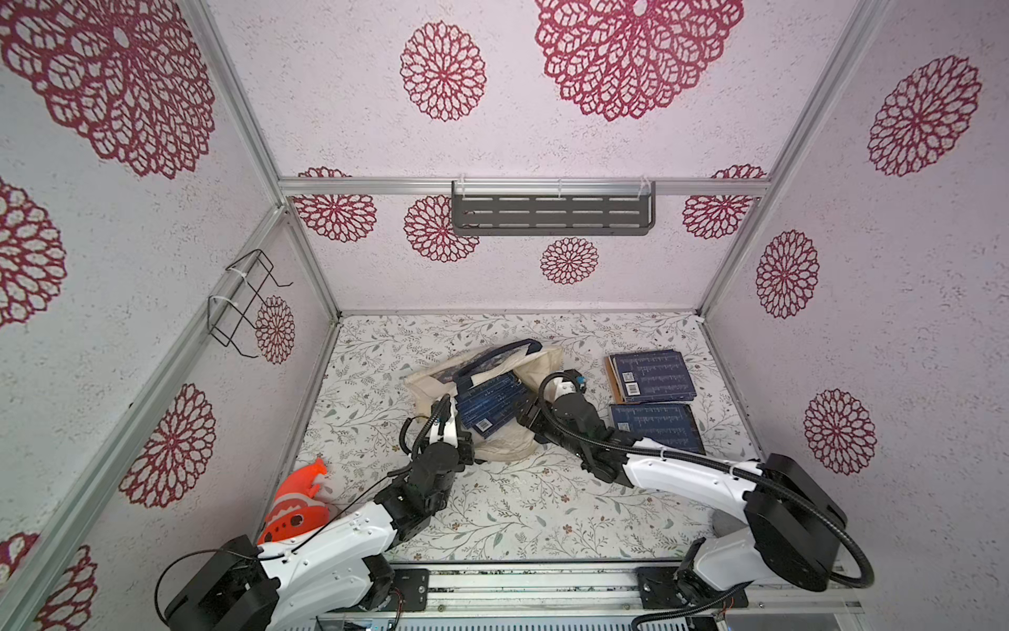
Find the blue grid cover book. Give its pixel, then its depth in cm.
(662, 375), 101.4 cm
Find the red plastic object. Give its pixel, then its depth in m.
(296, 511), 0.766 m
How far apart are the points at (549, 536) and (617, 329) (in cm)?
64.5
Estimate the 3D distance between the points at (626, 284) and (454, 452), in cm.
83.0
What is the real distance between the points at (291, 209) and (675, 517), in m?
1.161
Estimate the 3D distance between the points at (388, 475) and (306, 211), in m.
0.725
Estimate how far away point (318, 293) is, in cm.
118.2
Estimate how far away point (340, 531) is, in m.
0.528
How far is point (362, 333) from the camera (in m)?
1.185
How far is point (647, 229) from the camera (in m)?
0.946
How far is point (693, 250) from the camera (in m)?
1.121
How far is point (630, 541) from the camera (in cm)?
81.6
